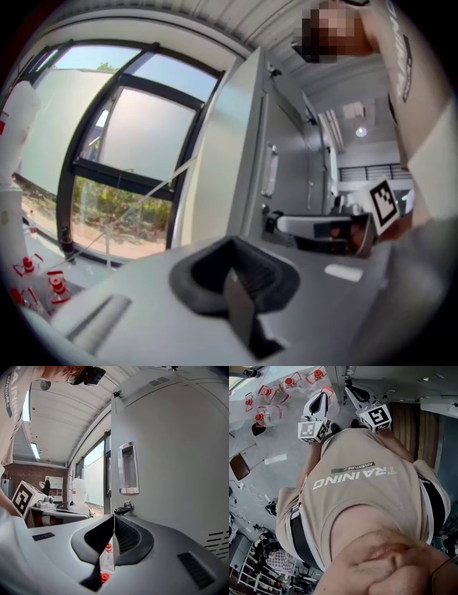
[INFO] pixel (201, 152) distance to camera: 0.487 m
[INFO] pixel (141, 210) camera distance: 0.666 m
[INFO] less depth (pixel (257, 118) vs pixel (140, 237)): pixel (257, 118)
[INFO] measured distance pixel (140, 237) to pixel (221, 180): 0.894 m
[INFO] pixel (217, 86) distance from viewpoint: 0.943 m
